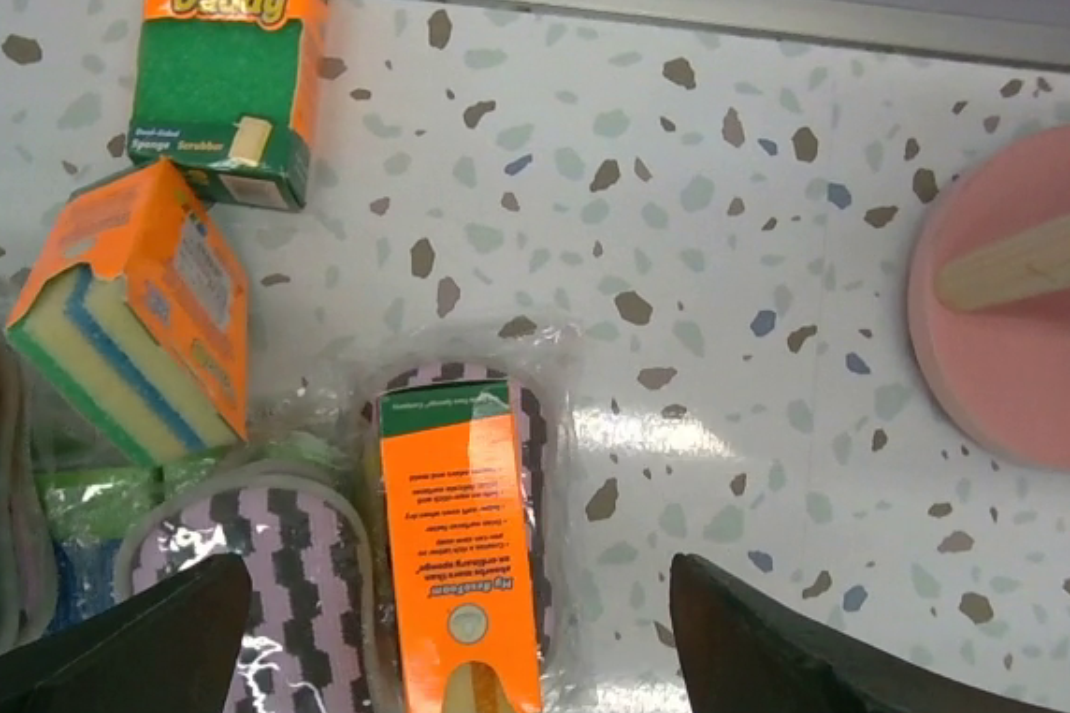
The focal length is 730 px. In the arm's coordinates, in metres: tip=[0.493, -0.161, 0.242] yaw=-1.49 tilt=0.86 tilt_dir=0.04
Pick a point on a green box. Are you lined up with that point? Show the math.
Green box: at (232, 87)
Going straight down, the gripper lands at: (453, 525)
Offset right in the image ~ -0.098 m
Offset up in the image ~ 0.186 m
Image right, in the arm's axes = (cos(yaw), sin(yaw)) = (cos(-1.49), sin(-1.49)) = (0.081, -0.997)
Image up, in the arm's axes = (-sin(yaw), cos(yaw)) = (0.997, 0.081)
Move = offset right * image right + offset up * image up = -0.098 * (0.081, -0.997) + 0.186 * (0.997, 0.081) = (0.178, 0.113) m
Target = tip + move = (0.493, -0.161) + (0.178, 0.113) = (0.671, -0.048) m
Length of the move = sqrt(0.178**2 + 0.113**2) = 0.211 m
Lined up (within 0.02 m)? 0.211 >= 0.02, so no
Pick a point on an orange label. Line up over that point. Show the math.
Orange label: at (461, 554)
Going straight down, the gripper lands at: (453, 525)
Offset right in the image ~ 0.002 m
Offset up in the image ~ -0.010 m
Image right, in the arm's axes = (cos(yaw), sin(yaw)) = (cos(-1.49), sin(-1.49)) = (0.081, -0.997)
Image up, in the arm's axes = (-sin(yaw), cos(yaw)) = (0.997, 0.081)
Move = offset right * image right + offset up * image up = 0.002 * (0.081, -0.997) + (-0.010) * (0.997, 0.081) = (-0.010, -0.003) m
Target = tip + move = (0.493, -0.161) + (-0.010, -0.003) = (0.483, -0.164) m
Length of the move = sqrt((-0.010)**2 + (-0.003)**2) = 0.010 m
Lined up to begin with (within 0.02 m)? 0.010 < 0.02, so yes
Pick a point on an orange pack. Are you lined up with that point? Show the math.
Orange pack: at (139, 330)
Going straight down, the gripper lands at: (453, 525)
Offset right in the image ~ -0.103 m
Offset up in the image ~ 0.064 m
Image right, in the arm's axes = (cos(yaw), sin(yaw)) = (cos(-1.49), sin(-1.49)) = (0.081, -0.997)
Image up, in the arm's axes = (-sin(yaw), cos(yaw)) = (0.997, 0.081)
Move = offset right * image right + offset up * image up = -0.103 * (0.081, -0.997) + 0.064 * (0.997, 0.081) = (0.055, 0.108) m
Target = tip + move = (0.493, -0.161) + (0.055, 0.108) = (0.548, -0.053) m
Length of the move = sqrt(0.055**2 + 0.108**2) = 0.121 m
Lined up (within 0.02 m)? 0.121 >= 0.02, so no
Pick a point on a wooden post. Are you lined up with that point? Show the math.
Wooden post: at (1009, 292)
Going straight down, the gripper lands at: (453, 525)
Offset right in the image ~ 0.250 m
Offset up in the image ~ 0.098 m
Image right, in the arm's axes = (cos(yaw), sin(yaw)) = (cos(-1.49), sin(-1.49)) = (0.081, -0.997)
Image up, in the arm's axes = (-sin(yaw), cos(yaw)) = (0.997, 0.081)
Move = offset right * image right + offset up * image up = 0.250 * (0.081, -0.997) + 0.098 * (0.997, 0.081) = (0.118, -0.241) m
Target = tip + move = (0.493, -0.161) + (0.118, -0.241) = (0.611, -0.402) m
Length of the move = sqrt(0.118**2 + (-0.241)**2) = 0.268 m
Lined up (within 0.02 m)? 0.268 >= 0.02, so no
